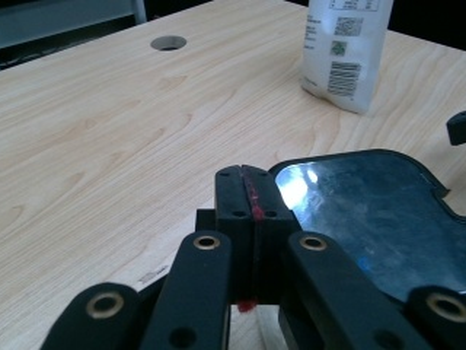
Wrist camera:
Q1. Does the barcode @ <344, 70> measure less than 5.1 cm from side to side?
A. No
B. Yes
A1. B.

Q2. Give me the direct distance from the barcode @ <344, 70> to the white packet @ <347, 22>.
A. 2.1 cm
B. 4.1 cm
A2. B.

